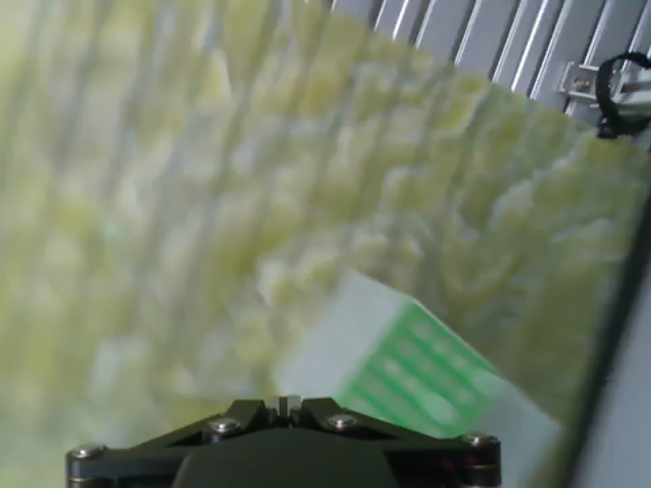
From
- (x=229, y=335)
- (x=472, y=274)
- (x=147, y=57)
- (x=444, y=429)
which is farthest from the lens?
(x=472, y=274)

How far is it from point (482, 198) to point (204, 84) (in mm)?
263

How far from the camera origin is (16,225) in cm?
45.9

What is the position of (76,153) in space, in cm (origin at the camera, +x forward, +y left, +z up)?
(46.3, 19.1, 6.9)

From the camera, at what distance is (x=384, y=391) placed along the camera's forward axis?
0.408 m

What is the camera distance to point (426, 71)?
52.7 centimetres

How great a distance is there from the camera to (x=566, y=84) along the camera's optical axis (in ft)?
1.846

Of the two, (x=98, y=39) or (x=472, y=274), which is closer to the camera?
(x=98, y=39)

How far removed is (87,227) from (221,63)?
0.548 ft

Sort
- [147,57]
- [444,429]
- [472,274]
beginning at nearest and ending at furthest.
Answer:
[444,429] < [147,57] < [472,274]

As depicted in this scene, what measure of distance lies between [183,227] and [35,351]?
0.498 feet

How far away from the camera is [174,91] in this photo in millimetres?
475

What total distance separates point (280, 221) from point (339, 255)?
61 millimetres

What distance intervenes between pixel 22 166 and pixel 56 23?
10.9cm

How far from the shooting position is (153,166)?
47.9 cm

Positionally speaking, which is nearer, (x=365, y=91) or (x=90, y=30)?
(x=90, y=30)

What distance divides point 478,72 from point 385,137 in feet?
0.335

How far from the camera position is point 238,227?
50.4 centimetres

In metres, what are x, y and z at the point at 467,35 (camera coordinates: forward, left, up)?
(0.536, -0.122, 0.180)

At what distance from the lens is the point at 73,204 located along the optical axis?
0.468 m

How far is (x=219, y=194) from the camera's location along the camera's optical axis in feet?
1.628

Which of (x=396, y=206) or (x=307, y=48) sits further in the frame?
(x=396, y=206)

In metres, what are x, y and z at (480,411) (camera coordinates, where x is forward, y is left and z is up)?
(0.432, -0.107, -0.116)
